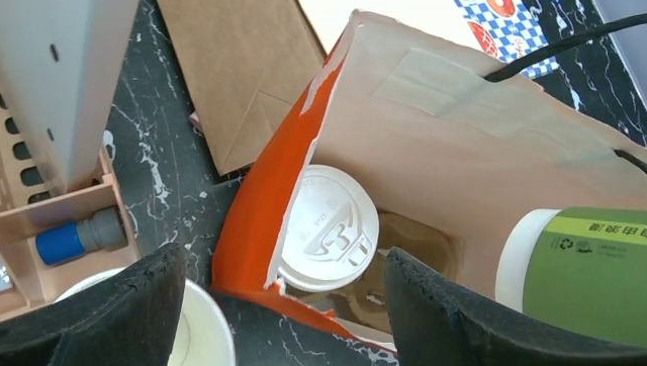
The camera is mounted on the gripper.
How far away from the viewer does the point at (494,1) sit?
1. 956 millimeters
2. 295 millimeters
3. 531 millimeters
3
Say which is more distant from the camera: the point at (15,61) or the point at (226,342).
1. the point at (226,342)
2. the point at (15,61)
2
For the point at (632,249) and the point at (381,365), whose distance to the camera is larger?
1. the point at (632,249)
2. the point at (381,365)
2
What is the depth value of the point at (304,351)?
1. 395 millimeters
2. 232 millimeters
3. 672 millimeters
1
